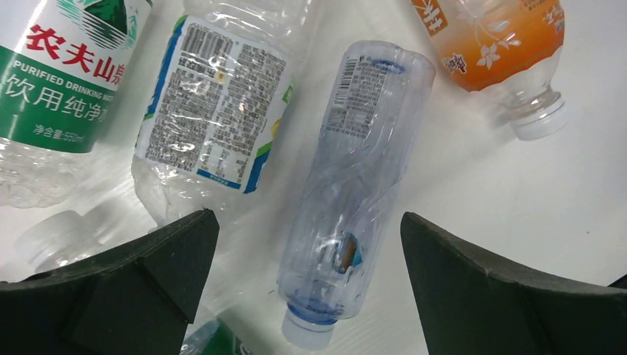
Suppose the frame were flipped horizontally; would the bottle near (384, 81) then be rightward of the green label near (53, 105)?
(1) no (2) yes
(1) no

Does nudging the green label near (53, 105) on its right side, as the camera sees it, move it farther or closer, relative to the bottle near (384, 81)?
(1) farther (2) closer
(1) farther

